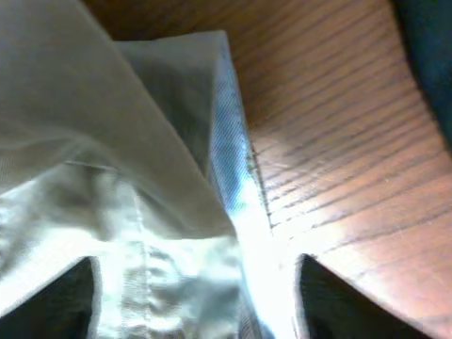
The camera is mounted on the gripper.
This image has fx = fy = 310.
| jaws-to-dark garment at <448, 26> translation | 3.1 inches right, 2.8 inches up and 1.3 inches forward |
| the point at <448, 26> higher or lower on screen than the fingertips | higher |
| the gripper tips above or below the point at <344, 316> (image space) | above |
